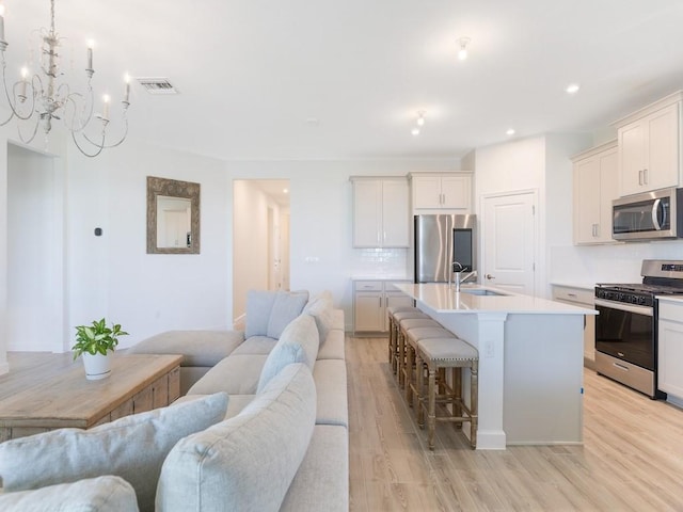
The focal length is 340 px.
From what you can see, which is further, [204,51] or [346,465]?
[204,51]

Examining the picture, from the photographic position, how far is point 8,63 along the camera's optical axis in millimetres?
2795

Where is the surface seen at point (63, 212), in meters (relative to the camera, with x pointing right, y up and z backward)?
(-3.60, 0.56, -4.34)

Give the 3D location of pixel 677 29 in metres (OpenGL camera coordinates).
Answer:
(2.35, 1.59, -2.34)

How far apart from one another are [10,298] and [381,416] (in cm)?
494

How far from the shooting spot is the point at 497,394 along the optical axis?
7.23 feet

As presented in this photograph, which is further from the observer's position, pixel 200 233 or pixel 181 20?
pixel 200 233

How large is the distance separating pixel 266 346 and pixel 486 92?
316 cm

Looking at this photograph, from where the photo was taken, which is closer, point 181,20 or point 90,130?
point 181,20

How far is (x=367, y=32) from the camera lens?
238 cm

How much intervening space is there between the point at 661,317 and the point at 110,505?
3.86 m

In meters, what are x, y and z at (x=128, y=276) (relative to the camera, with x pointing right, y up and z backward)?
(-2.94, -0.29, -4.62)

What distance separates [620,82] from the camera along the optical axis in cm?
308

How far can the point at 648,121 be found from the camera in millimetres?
3164

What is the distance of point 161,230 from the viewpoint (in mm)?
4887

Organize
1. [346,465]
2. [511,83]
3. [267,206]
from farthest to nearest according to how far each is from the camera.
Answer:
[267,206]
[511,83]
[346,465]

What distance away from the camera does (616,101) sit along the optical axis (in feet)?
11.4

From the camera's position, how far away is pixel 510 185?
181 inches

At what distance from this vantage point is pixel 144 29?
2344 mm

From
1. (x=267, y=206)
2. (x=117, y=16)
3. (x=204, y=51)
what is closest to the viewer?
(x=117, y=16)

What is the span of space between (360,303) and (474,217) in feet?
6.84

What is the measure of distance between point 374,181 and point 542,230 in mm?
2429

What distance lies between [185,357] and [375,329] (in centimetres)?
291
